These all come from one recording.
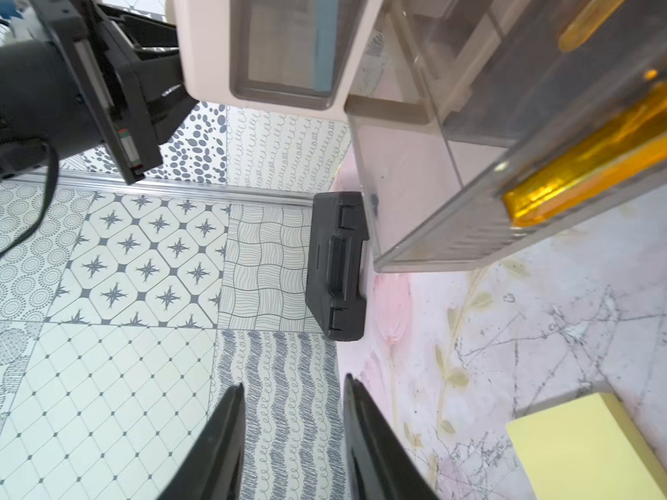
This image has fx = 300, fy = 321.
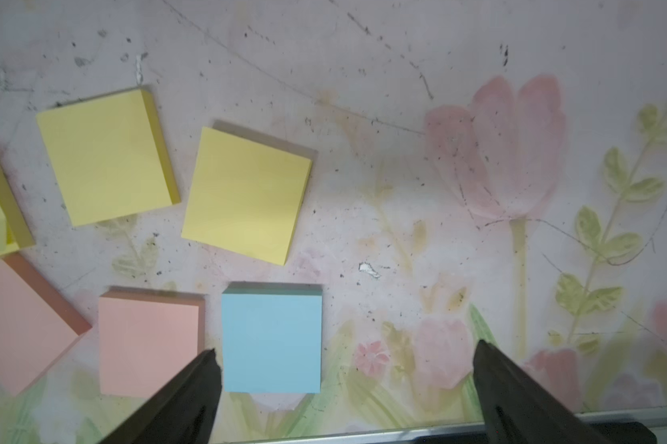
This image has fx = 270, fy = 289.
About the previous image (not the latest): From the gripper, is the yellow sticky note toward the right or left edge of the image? right
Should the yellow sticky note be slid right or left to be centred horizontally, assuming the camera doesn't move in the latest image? right
